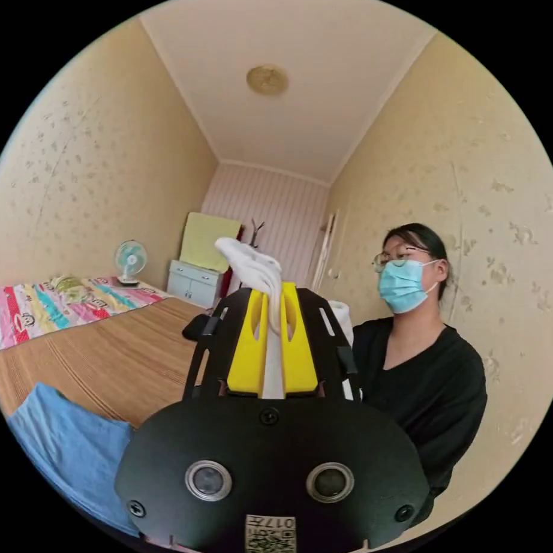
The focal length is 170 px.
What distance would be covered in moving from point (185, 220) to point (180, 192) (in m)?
0.806

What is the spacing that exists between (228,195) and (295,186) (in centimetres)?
201.7

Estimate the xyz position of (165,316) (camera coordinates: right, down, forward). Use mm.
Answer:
(-1249, 438, 1621)

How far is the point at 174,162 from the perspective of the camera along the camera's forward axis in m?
2.873

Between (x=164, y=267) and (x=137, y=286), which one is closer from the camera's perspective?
(x=137, y=286)

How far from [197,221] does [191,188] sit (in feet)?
2.954

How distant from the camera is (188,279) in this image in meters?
4.021

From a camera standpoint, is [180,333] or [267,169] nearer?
[180,333]

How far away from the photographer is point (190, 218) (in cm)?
408.5

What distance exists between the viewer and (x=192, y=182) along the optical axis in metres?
3.749

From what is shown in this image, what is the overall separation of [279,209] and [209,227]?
6.799ft

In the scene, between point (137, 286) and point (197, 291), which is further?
point (197, 291)

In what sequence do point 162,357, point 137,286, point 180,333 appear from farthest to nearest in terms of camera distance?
point 137,286
point 180,333
point 162,357

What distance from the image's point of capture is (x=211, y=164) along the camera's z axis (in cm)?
417.8

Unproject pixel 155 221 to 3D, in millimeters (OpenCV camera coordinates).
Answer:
(-2599, -1210, 3006)

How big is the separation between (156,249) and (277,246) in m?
3.232

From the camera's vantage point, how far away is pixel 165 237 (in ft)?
11.381

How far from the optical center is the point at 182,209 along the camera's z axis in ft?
12.346

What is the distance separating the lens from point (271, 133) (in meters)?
3.077

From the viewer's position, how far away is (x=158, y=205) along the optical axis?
2.919 meters

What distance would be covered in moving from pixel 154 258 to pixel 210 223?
171.5cm

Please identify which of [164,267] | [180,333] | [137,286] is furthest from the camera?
[164,267]

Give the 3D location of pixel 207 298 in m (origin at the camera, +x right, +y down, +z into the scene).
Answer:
(-1.783, 0.568, 4.152)
